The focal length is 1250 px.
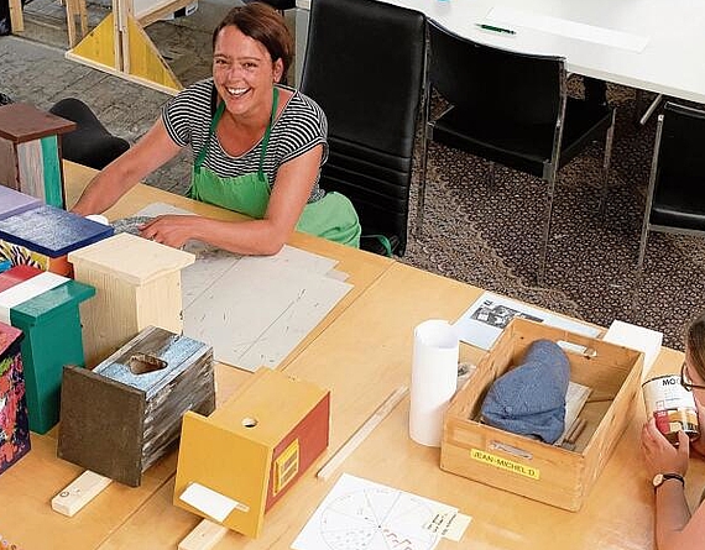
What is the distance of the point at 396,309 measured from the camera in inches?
104

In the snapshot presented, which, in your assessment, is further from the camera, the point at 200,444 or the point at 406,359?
the point at 406,359

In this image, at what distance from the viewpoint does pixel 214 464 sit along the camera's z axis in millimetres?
2045

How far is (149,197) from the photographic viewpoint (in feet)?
9.99

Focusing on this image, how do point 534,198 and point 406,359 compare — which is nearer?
point 406,359

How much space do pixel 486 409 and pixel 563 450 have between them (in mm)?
173

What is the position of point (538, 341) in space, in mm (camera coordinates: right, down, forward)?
(353, 127, 2362)

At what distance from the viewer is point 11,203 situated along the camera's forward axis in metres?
2.42

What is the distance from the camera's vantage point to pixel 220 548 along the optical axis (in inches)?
80.8

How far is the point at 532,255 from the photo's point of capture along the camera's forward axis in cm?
421

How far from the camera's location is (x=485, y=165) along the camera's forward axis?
4.72 meters

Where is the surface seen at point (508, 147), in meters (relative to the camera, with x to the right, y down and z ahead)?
(0.49, -0.40, 3.95)

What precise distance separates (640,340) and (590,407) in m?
0.20

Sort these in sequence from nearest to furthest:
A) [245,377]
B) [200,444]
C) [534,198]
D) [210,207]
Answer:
[200,444]
[245,377]
[210,207]
[534,198]

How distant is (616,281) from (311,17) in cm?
143

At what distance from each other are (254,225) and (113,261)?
2.10 ft

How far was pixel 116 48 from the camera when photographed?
528 centimetres

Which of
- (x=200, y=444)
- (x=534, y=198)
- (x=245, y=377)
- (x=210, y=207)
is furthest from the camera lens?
(x=534, y=198)

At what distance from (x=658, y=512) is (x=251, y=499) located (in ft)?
2.25

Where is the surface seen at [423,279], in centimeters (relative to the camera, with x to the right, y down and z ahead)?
(16, 1, 275)

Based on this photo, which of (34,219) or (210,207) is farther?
(210,207)

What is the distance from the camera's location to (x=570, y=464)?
208 cm

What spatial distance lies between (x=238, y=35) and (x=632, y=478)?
53.3 inches
